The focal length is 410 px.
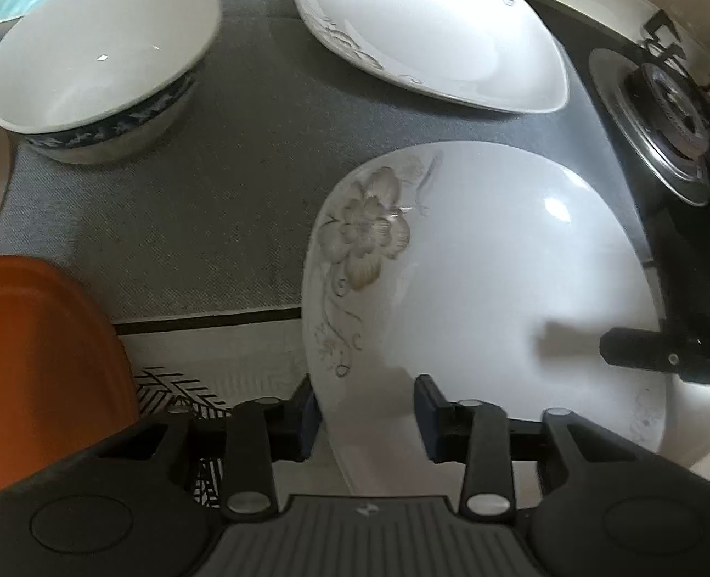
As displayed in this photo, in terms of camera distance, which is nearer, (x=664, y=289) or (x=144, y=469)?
(x=144, y=469)

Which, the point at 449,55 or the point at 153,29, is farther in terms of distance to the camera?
the point at 449,55

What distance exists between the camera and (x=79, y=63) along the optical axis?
0.463 feet

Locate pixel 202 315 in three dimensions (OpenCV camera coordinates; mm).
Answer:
(-61, 11, 155)

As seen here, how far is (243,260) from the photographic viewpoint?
6.54 inches

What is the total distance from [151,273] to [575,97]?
1.032ft

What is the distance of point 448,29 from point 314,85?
121 mm

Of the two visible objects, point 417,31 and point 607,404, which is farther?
point 417,31

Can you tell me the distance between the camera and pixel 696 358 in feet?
0.480

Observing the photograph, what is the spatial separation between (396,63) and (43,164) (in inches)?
7.79

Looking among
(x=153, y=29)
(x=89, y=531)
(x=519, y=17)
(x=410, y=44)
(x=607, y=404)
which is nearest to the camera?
(x=89, y=531)

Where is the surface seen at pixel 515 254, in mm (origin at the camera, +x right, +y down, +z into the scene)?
(81, -17, 197)

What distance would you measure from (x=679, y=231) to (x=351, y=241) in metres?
0.292

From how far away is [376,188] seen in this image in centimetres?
17.3

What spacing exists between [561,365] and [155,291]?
0.193 metres

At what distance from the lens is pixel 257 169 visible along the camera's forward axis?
180mm

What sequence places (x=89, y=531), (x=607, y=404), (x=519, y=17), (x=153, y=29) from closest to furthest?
1. (x=89, y=531)
2. (x=153, y=29)
3. (x=607, y=404)
4. (x=519, y=17)

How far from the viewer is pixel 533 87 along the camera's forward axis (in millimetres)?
232

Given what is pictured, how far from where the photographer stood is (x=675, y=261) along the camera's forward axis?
0.811 ft

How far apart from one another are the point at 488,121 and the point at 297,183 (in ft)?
0.422

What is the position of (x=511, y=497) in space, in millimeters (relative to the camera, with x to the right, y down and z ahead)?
(26, 36, 60)

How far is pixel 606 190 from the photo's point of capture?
0.239m

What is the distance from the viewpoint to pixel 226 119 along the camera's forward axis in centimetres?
18.5
